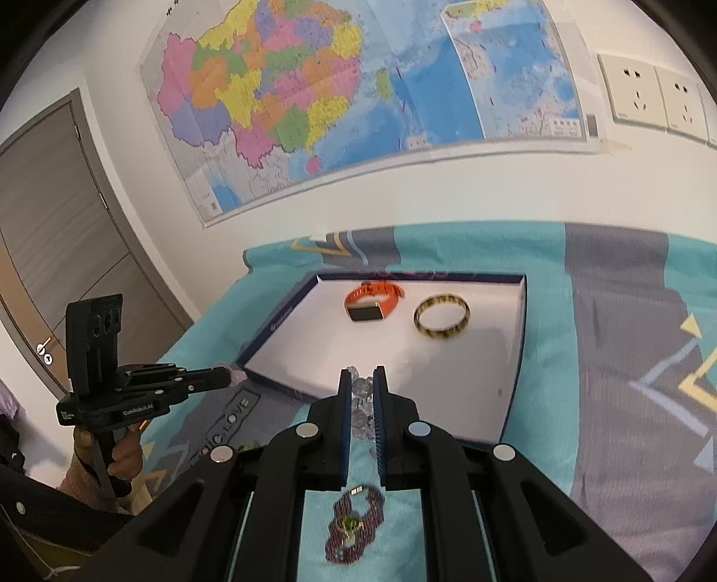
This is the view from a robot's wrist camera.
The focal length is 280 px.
From where the picture was taken, the spot at (341, 164) is about 39.2 centimetres away.
Of the spot at (447, 214) and the spot at (307, 506), the one sitting further away is the spot at (447, 214).
Along the camera's viewing axis, the spot at (478, 464) is 6.1 centimetres out.
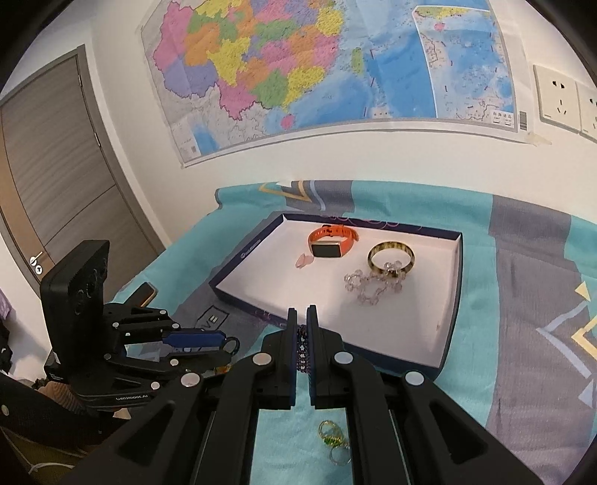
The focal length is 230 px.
From where the picture was taken, the spot at (190, 272) is about 40.0 centimetres away.
Of the spot at (189, 131) and the spot at (178, 333), the one sitting further away is the spot at (189, 131).
Along the camera's viewing axis, the spot at (450, 208) is 30.4 centimetres out.
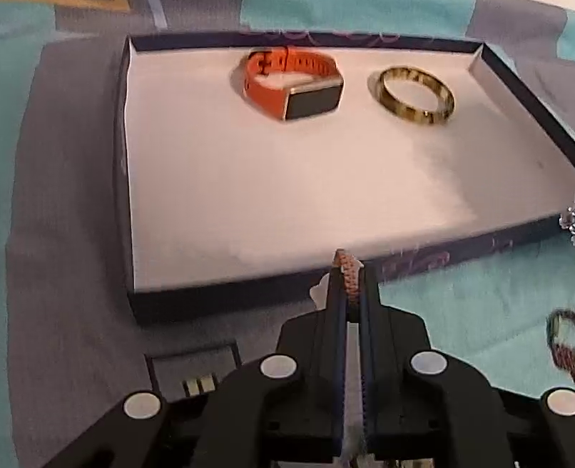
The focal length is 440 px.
From where the picture was taken, the spot at (8, 261) is about 18.4 centimetres away.
Of the spot at (78, 427) and the spot at (541, 118), the one sitting further away is the spot at (541, 118).
Along the camera's viewing axis, the spot at (165, 296) is 16.3 centimetres out.
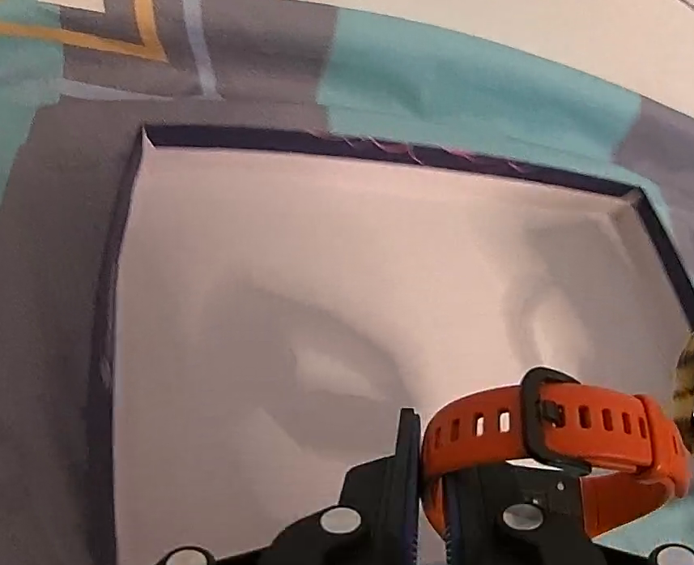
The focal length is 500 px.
From where the picture was taken, the spot at (335, 389) is about 19.1 centimetres away.
Of the spot at (120, 518) and the spot at (683, 51), the one sitting further away is the spot at (683, 51).
Along the camera's viewing axis, the spot at (530, 55) is 31.0 centimetres out.
